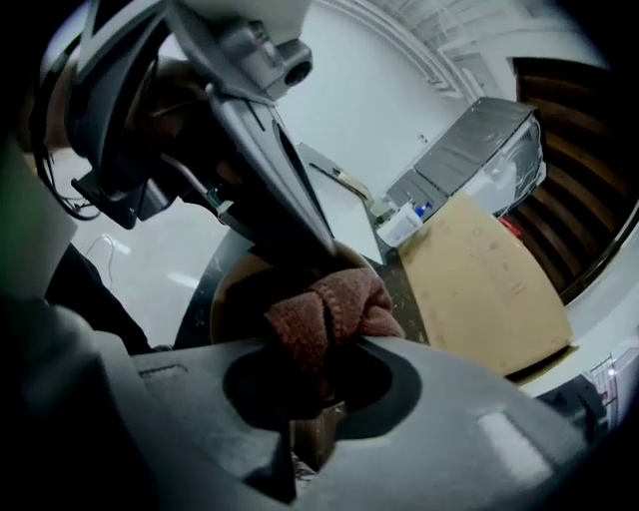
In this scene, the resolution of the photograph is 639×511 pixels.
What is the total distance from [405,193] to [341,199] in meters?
0.687

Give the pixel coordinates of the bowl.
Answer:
[232,292]

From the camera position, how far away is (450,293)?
1.128 feet

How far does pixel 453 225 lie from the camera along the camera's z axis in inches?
15.17

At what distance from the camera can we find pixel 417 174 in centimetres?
91.0

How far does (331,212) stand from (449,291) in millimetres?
418

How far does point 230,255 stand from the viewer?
0.192 m

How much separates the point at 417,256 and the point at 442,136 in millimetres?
1043

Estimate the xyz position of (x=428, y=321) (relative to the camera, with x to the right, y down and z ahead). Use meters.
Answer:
(0.317, 0.210, 0.376)

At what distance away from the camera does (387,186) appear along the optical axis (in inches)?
97.55

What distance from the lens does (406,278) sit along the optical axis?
463 millimetres

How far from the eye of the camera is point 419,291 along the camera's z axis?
0.440 metres

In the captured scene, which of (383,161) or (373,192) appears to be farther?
(373,192)

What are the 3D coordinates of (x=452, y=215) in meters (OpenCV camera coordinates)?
(0.419, -0.120, 0.394)

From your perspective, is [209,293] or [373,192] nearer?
[209,293]

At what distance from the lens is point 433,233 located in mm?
450

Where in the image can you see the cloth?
[334,309]

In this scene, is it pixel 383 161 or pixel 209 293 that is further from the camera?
pixel 383 161

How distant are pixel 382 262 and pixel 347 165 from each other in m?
2.328
